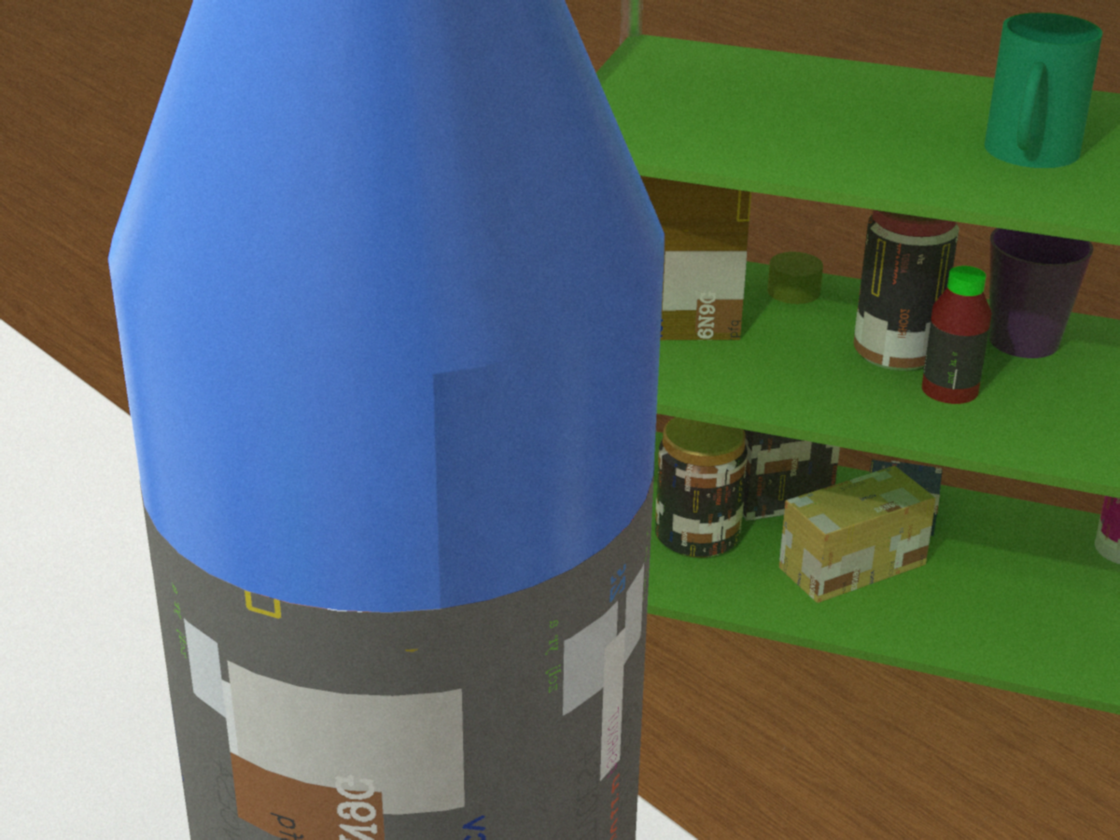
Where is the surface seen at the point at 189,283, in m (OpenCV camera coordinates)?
(-0.045, -0.017, 0.211)

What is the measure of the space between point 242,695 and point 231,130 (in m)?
0.081

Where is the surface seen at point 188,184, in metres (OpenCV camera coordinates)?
(-0.046, -0.029, 0.211)

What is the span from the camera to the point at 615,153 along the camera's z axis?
8.83 inches

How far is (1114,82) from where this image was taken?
2.764m

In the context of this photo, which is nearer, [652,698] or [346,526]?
[346,526]

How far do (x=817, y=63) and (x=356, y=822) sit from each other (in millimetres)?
1392

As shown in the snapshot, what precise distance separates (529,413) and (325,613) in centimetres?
3.9

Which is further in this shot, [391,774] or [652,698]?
[652,698]

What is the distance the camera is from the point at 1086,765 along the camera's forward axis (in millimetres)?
1431

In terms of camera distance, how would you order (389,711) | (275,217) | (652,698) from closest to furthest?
(275,217), (389,711), (652,698)

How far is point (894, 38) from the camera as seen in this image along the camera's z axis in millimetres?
2926

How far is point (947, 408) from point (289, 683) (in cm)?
129.4

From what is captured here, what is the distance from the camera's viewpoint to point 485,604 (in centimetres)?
22.7

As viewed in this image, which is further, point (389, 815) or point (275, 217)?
point (389, 815)

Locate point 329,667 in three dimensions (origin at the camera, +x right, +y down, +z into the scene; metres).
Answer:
(-0.031, 0.033, 0.231)

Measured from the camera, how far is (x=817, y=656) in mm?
1546

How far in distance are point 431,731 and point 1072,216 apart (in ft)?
3.763

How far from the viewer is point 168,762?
0.414 meters

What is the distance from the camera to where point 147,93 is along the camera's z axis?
2672 millimetres

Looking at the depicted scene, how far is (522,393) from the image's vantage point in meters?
0.213

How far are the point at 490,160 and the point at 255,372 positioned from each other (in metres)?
0.038

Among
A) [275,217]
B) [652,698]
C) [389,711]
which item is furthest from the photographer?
[652,698]
